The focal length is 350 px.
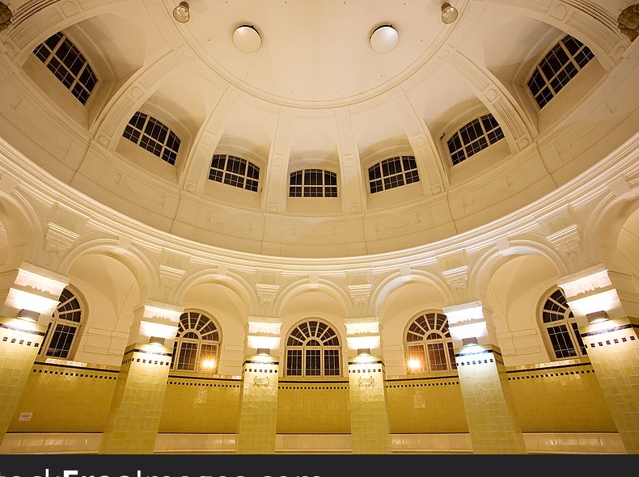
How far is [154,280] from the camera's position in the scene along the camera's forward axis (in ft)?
31.5

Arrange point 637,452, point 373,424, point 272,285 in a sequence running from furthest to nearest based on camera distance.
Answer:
point 272,285, point 373,424, point 637,452

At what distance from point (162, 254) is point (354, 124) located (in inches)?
295

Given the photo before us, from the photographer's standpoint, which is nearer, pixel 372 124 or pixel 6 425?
pixel 6 425

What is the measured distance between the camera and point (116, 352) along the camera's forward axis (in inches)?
464

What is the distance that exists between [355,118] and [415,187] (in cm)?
311

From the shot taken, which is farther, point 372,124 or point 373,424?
point 372,124

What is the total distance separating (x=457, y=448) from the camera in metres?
11.1

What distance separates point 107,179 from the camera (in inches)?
376

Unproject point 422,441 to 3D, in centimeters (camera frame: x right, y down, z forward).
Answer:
(340, 669, 1153)

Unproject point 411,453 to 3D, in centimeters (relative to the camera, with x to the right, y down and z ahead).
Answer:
(285, 668, 1086)

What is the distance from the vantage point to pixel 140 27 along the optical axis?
9.32m

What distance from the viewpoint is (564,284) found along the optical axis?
792 cm

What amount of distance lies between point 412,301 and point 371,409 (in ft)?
17.2

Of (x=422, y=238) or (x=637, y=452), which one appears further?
(x=422, y=238)

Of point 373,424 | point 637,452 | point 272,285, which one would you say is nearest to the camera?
point 637,452

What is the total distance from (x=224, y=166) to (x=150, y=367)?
7.23 m

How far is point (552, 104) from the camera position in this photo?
9790mm

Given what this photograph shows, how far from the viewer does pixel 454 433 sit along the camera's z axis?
11.3 metres

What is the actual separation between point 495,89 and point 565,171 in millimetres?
3216

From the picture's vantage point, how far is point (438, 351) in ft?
42.2

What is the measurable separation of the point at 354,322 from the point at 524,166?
6.46 metres

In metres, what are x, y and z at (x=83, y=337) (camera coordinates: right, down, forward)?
(-7.73, 3.25, 11.41)
